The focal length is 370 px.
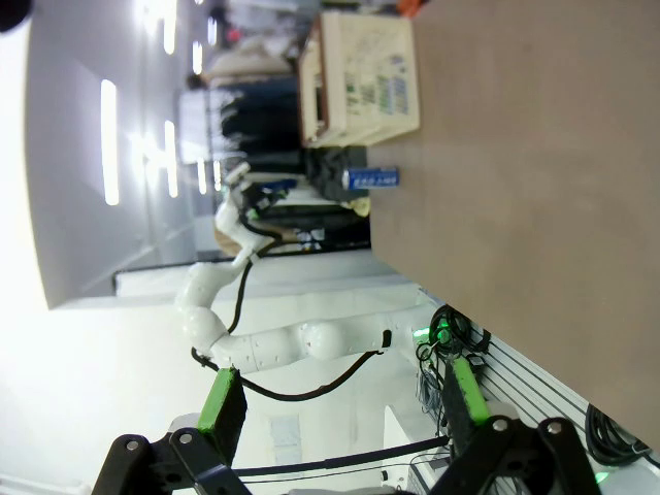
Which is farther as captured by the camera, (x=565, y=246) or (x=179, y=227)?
(x=179, y=227)

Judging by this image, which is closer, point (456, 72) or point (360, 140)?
point (456, 72)

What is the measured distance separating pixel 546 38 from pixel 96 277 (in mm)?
2235

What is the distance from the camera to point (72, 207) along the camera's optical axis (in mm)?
1742

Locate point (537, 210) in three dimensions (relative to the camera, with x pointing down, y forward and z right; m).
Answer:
(-0.057, 0.431, 0.266)

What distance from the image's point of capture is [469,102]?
0.55 metres

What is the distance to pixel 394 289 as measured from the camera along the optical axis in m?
1.69

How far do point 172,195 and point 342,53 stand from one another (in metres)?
2.53

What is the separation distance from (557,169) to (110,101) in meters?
2.62

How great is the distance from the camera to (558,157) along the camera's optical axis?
14.95 inches

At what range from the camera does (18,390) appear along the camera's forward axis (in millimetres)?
1521

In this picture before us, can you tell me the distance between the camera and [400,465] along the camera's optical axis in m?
1.04

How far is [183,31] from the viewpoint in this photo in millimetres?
2571

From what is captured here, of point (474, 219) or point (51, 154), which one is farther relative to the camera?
point (51, 154)

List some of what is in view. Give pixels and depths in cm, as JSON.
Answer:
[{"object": "can", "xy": [373, 178], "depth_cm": 83.2}]

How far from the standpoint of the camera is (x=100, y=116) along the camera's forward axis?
6.743ft

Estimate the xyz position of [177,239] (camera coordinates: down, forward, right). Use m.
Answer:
(-0.122, 2.810, -1.199)

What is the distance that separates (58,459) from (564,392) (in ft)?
8.44
